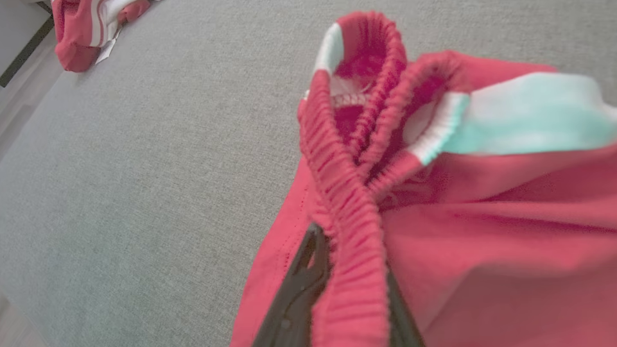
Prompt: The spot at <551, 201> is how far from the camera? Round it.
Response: 10 cm, roughly.

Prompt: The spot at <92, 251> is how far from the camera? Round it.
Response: 26 cm, roughly.

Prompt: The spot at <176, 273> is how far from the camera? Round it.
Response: 21 cm, roughly.

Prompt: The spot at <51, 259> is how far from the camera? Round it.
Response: 29 cm, roughly.

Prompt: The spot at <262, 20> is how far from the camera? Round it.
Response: 29 cm, roughly.

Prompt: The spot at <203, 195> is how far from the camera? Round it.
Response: 22 cm, roughly.

